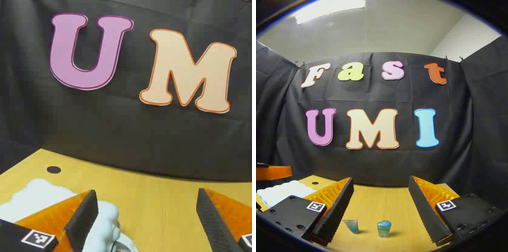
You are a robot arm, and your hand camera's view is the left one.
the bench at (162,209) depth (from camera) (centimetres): 50.6
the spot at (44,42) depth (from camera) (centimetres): 63.2
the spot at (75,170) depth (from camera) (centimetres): 65.3
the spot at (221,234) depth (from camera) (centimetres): 8.1
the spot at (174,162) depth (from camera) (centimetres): 69.3
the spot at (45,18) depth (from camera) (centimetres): 60.4
